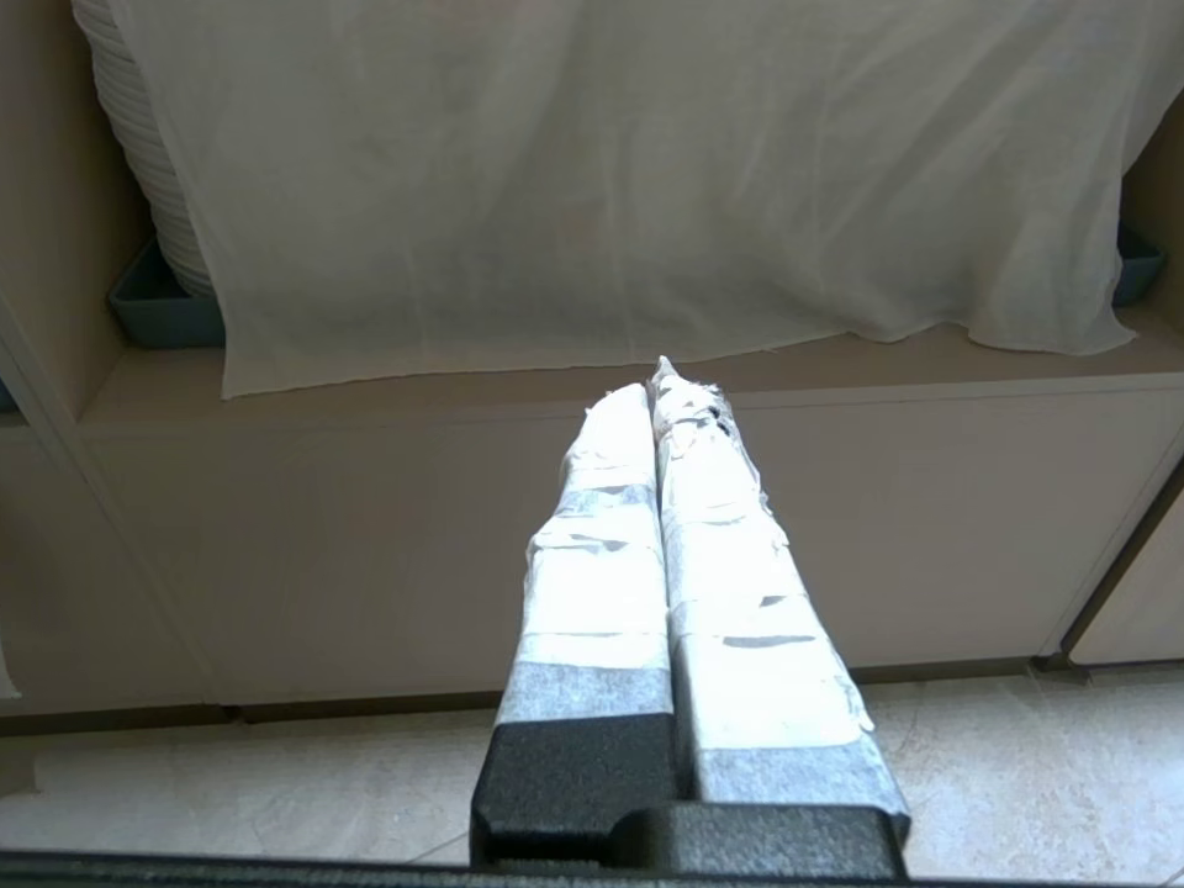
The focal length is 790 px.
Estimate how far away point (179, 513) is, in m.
0.58
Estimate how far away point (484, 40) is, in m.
0.47
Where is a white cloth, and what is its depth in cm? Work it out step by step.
Position in the image: (564, 183)
Opposite edges: (186, 197), (1118, 197)
Span in pixels = 1118 - 186 = 932 px
Real span ≈ 60.9 cm
Depth = focal length × real span / span in pixels = 790 × 60.9 / 932 = 51.6 cm
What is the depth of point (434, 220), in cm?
53.1
